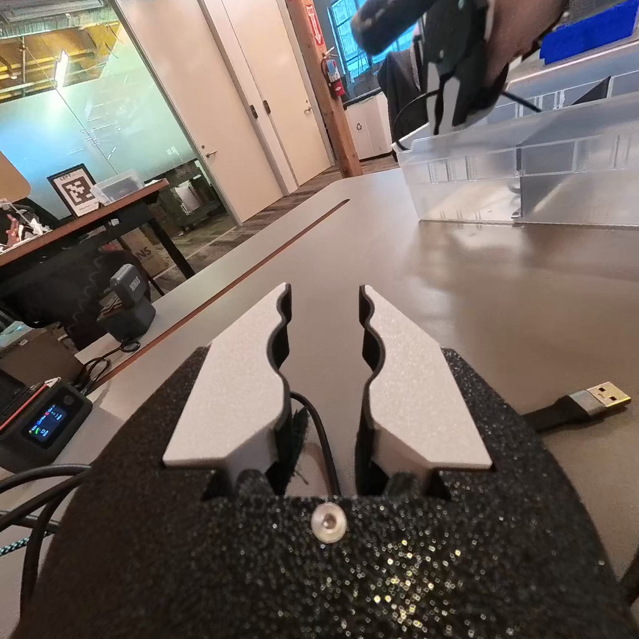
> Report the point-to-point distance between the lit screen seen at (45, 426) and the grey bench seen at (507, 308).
Around 42.7cm, point to point.
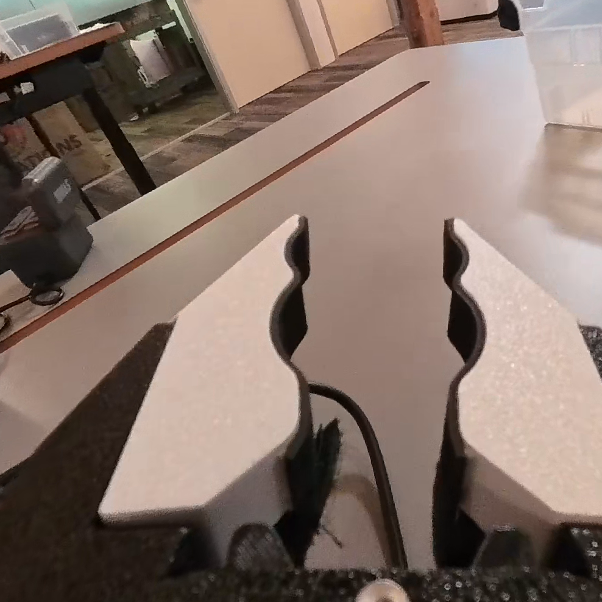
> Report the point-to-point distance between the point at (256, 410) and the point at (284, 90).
Around 450.9cm, point to point.
